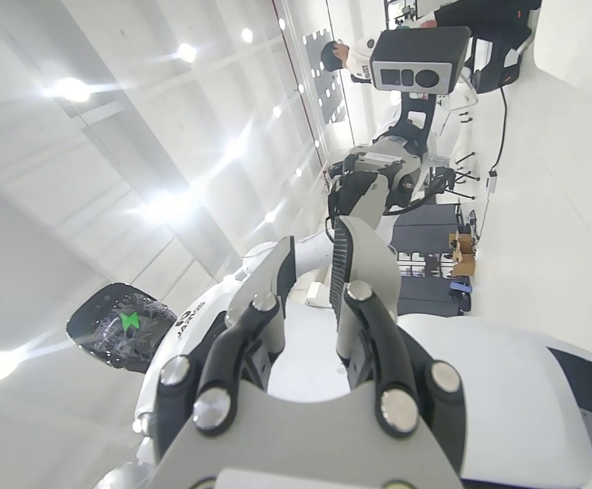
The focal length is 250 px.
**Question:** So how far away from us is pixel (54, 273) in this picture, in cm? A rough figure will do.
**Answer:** ~291 centimetres

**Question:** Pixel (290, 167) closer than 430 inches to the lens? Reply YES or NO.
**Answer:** YES

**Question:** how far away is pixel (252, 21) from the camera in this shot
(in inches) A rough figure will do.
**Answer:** ~220 inches

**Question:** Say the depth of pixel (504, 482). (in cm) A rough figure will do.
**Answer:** ~27 centimetres

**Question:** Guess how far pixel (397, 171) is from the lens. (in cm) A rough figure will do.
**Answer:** ~26 centimetres

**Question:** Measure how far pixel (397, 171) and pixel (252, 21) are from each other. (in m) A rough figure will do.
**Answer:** ~7.49 metres

